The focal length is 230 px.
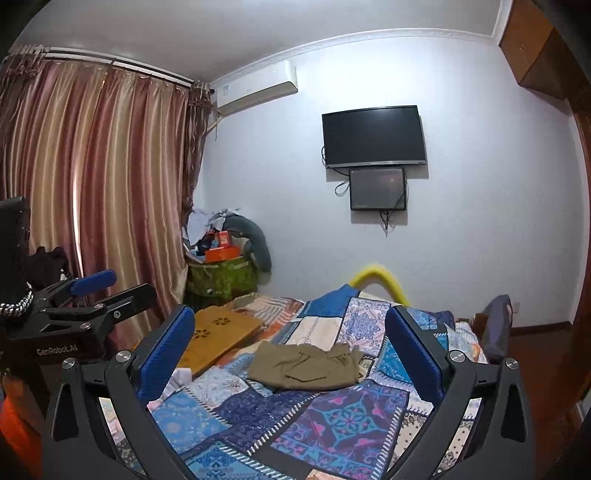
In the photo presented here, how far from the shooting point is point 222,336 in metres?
0.86

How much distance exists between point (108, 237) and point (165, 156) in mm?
911

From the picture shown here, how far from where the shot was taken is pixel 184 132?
1.97m

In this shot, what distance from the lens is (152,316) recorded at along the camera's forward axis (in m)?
1.51

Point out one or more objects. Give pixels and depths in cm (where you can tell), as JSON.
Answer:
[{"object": "yellow-brown perforated board", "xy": [218, 336], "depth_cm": 85.6}, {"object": "cluttered green box", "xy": [221, 277], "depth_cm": 168.2}, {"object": "curtain", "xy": [92, 203]}, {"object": "TV", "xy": [373, 136], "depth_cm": 139.5}]

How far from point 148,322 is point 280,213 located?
1.41 meters

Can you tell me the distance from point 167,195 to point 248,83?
1.28 meters

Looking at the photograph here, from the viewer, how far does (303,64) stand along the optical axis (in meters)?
1.58

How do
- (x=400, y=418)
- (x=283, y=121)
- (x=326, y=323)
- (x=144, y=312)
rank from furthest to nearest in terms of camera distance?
1. (x=283, y=121)
2. (x=144, y=312)
3. (x=326, y=323)
4. (x=400, y=418)

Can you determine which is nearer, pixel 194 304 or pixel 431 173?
pixel 431 173

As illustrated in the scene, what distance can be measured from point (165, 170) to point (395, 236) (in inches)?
77.57

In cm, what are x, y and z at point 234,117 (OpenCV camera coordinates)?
(-54.5, -129.5, 201.5)

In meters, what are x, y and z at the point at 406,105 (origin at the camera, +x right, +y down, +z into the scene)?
(0.873, -1.036, 1.286)

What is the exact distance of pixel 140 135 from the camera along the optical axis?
1506mm

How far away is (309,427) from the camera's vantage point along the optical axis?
1.070 feet

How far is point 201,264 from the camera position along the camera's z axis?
1753 mm

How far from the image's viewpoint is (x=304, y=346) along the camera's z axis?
672mm

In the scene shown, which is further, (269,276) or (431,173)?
(269,276)
